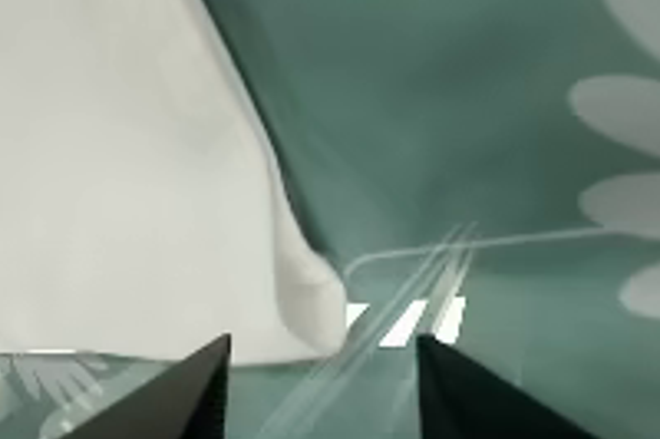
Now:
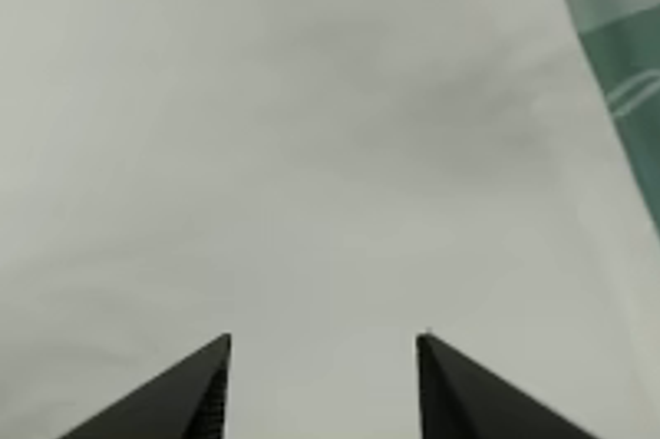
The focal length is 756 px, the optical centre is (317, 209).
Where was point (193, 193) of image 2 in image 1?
out of view
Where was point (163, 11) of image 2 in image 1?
out of view
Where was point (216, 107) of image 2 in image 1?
out of view
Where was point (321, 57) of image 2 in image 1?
out of view
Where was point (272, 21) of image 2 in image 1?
out of view
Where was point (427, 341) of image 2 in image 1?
on the gripper
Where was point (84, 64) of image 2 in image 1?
out of view
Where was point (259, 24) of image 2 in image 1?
out of view
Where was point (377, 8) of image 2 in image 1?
out of view
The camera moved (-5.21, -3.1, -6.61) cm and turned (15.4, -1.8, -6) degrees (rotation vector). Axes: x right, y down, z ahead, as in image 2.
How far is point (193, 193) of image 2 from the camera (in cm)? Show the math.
Match in image 1: out of view, so can't triangulate
Depth ≈ 30.9 cm
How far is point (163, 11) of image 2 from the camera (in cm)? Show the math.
Match in image 1: out of view, so can't triangulate
Depth ≈ 28.8 cm
